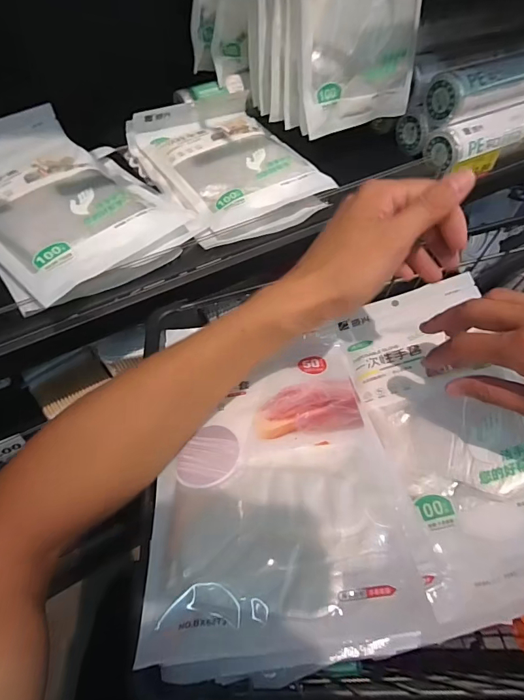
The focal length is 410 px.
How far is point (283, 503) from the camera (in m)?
0.29
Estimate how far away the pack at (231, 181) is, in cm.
49.8
